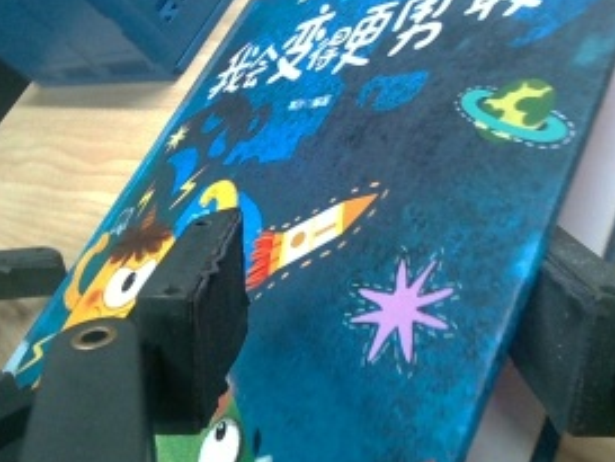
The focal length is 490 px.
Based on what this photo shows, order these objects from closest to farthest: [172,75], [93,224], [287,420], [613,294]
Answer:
[613,294] < [287,420] < [93,224] < [172,75]

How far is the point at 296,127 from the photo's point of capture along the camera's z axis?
6.80 inches

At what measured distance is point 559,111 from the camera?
88 mm

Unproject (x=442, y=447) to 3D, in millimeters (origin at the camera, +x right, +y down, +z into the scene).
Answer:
(19, 30, 68)

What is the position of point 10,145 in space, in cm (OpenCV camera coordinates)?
(-26.2, -7.6, 43.8)

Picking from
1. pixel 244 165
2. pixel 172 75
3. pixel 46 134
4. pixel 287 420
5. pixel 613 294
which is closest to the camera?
pixel 613 294

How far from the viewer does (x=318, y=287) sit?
4.04 inches

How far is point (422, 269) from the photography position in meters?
0.088

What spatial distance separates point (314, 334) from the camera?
0.095 metres

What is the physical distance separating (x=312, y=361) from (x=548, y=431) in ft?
0.150

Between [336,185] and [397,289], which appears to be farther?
[336,185]

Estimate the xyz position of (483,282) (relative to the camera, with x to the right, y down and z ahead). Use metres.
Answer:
(0.028, 0.008, 0.078)

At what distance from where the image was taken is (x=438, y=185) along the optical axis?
0.097 meters

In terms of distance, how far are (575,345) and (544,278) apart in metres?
0.011

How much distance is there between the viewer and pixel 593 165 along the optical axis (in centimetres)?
11.6

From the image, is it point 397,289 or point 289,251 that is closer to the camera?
point 397,289

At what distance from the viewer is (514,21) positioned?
0.119m

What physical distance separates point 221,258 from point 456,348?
0.040m

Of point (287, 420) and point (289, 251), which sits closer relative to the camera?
point (287, 420)

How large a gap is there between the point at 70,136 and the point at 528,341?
0.360m

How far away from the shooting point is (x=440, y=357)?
0.076 metres

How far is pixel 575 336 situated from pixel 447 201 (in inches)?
1.35

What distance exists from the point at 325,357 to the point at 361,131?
0.240 ft
